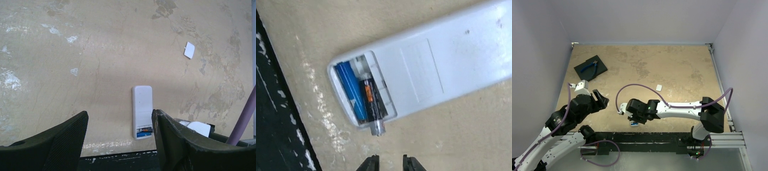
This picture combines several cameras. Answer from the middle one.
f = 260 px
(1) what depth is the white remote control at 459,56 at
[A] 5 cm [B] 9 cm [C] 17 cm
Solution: C
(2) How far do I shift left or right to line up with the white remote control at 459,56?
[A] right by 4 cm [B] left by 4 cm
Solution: A
